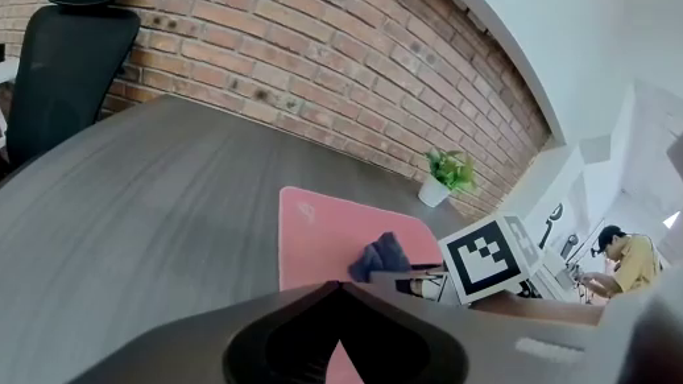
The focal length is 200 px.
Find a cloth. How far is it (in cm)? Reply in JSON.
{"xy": [381, 256], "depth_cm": 27.9}
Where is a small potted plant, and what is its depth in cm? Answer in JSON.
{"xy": [451, 173], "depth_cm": 63.9}
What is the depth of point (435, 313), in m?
0.067
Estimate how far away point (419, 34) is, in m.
0.536
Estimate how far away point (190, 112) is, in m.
0.448
